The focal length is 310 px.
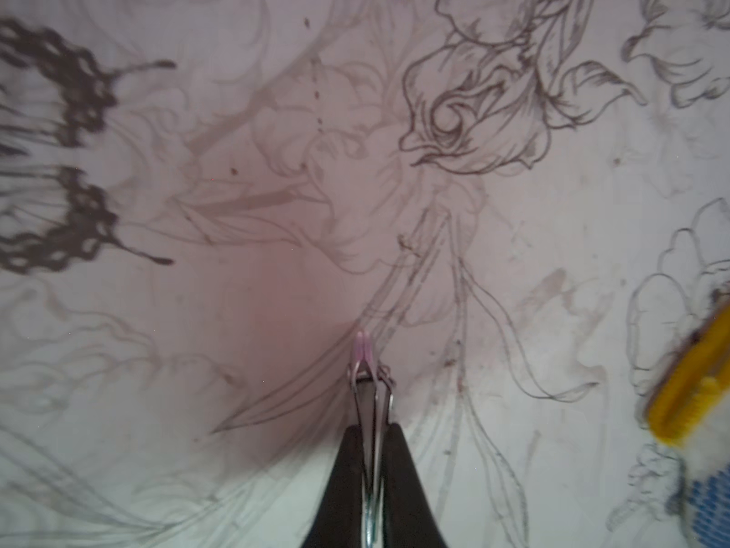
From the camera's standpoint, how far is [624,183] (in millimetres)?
111

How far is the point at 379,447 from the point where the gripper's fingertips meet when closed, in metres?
0.005

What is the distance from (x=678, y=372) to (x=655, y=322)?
2.3 cm

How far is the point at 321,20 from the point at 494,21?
53 millimetres

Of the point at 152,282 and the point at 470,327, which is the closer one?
the point at 152,282

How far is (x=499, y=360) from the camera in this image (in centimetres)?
11.0

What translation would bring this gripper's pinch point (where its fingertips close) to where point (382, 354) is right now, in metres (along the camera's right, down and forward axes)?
(0.003, -0.024, 0.004)

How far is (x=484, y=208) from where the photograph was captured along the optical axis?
100 mm

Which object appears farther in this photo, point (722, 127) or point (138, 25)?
point (722, 127)

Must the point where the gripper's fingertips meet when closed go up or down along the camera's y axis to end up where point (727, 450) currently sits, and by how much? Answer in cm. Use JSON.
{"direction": "down", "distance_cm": 2.4}

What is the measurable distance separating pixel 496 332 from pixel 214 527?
10.7 centimetres

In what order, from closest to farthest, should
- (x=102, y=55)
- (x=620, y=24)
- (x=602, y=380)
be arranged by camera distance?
(x=102, y=55) → (x=620, y=24) → (x=602, y=380)

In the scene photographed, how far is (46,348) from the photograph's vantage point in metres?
0.080

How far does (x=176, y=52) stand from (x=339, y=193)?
51 mm

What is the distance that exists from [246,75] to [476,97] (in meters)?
0.067

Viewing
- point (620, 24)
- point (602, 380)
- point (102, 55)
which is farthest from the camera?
point (602, 380)

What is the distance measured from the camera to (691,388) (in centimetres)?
12.1

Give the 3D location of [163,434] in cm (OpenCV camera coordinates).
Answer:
(-5.7, 4.2, 8.9)

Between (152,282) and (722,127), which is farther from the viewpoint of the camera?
(722,127)

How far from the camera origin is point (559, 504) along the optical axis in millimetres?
128

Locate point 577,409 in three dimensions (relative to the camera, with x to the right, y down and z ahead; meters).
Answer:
(0.086, 0.051, 0.122)

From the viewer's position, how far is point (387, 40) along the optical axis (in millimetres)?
86

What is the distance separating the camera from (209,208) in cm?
8.3

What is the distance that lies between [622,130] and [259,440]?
6.22 inches

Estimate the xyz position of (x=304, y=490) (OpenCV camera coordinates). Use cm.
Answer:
(-2.0, 6.5, 10.1)

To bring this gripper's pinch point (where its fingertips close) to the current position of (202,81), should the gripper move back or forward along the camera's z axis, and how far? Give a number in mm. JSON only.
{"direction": "back", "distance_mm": 18}

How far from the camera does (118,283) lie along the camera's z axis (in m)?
0.081
